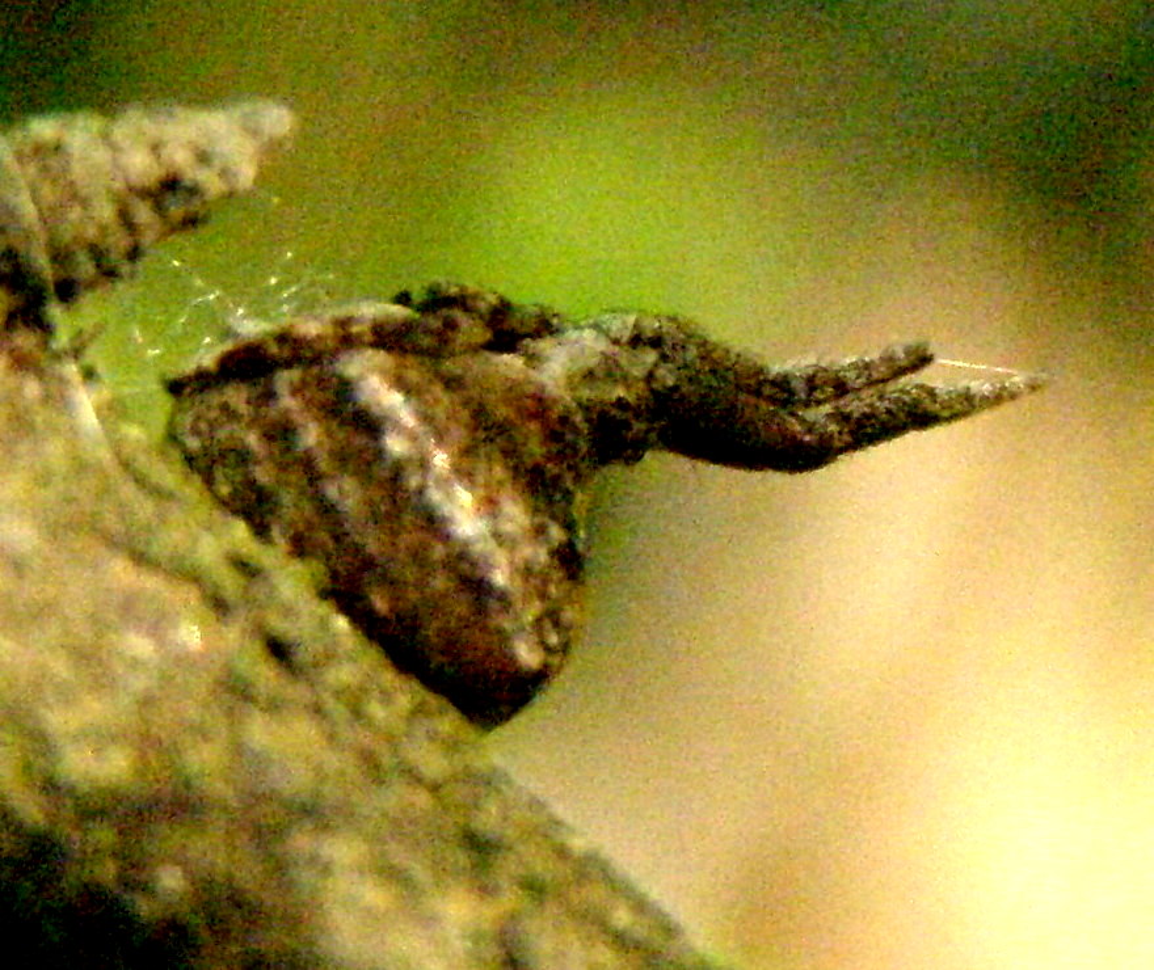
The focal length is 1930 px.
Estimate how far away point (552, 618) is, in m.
0.026
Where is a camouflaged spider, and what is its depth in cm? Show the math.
Position in the image: (502, 455)
Endpoints: (214, 488), (1034, 383)
Size in the image = sqrt((1034 - 214)^2 + (488 - 383)^2) = 827 px
Actual size: about 1.1 cm
Depth = focal length * actual size / size in the image = 1930 * 1.1 / 827 = 2.6 cm
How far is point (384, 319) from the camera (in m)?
0.026
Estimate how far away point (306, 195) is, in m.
0.037
